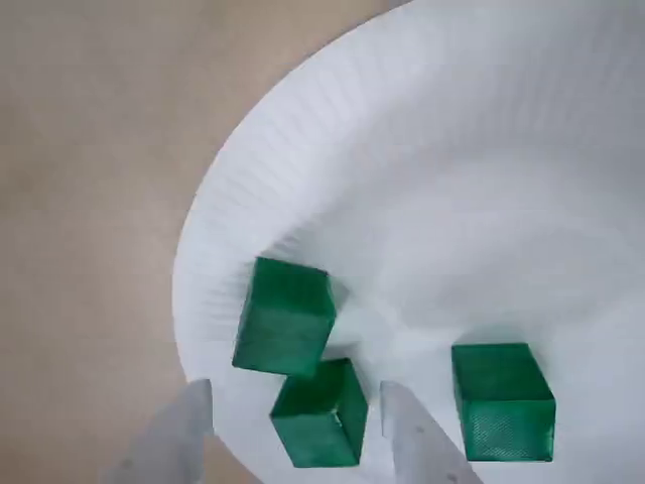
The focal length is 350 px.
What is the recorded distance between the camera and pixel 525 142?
0.077 m

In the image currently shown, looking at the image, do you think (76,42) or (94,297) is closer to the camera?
(76,42)

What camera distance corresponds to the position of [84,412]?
155 mm

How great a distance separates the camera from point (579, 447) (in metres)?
0.109

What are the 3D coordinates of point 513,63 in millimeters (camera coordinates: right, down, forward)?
(43, -40, 69)

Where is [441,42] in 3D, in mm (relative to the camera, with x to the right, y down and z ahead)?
(29, -44, 69)

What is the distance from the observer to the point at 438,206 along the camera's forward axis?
8.7 centimetres

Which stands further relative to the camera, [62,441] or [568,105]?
[62,441]

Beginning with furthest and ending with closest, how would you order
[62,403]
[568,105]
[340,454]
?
[62,403] → [340,454] → [568,105]

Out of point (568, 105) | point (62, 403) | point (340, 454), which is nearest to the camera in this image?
point (568, 105)

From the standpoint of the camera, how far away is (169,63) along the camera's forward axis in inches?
3.42

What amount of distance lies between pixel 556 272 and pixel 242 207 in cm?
8.2

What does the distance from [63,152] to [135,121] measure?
0.026 meters

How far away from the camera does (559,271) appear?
8.8 cm

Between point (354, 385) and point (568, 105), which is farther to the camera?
point (354, 385)

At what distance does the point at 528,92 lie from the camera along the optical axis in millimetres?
71

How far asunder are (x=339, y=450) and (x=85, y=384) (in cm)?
11.0

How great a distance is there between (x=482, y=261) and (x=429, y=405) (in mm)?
53

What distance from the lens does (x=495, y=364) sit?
0.093 metres

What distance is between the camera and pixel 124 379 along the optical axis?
140 mm

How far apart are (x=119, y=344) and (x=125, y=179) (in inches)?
2.54

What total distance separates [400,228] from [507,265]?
0.029 m

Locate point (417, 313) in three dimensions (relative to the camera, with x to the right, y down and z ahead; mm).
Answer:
(35, 14, 100)
